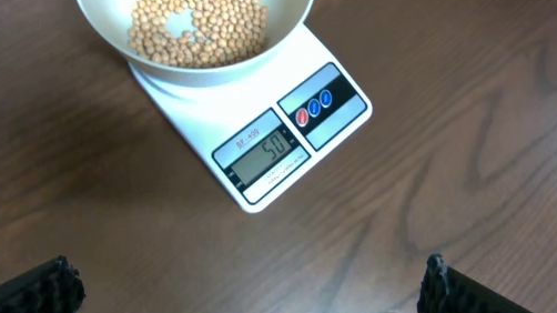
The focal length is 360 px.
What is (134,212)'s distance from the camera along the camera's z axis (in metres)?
0.284

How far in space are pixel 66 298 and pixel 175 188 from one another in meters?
0.209

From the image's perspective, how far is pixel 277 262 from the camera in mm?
294

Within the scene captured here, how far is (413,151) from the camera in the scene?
0.342 meters

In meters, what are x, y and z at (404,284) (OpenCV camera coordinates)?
(0.104, 0.107, 0.308)

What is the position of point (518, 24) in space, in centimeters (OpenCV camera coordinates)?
(25.8, -14.2, 40.5)

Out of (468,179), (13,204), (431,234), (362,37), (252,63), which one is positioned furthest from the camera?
(362,37)

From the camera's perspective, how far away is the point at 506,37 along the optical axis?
0.398m

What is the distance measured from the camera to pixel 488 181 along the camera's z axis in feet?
1.138

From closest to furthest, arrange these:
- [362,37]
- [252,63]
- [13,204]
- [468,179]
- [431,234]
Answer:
[252,63] < [13,204] < [431,234] < [468,179] < [362,37]

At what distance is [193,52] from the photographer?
283 millimetres

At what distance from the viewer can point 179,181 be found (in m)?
0.297

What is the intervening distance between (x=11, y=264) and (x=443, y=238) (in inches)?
13.88

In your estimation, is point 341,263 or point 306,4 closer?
point 306,4

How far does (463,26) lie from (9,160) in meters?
0.451

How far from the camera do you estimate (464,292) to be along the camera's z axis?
0.084 metres

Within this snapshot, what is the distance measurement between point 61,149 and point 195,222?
0.419ft

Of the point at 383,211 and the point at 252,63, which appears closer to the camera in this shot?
the point at 252,63

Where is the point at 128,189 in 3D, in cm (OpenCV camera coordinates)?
(-12.4, 2.7, 28.8)

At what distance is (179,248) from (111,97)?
0.144 meters

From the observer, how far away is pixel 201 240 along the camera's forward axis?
28.7cm

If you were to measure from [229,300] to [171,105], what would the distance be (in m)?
0.163

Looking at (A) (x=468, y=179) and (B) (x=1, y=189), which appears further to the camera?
(A) (x=468, y=179)
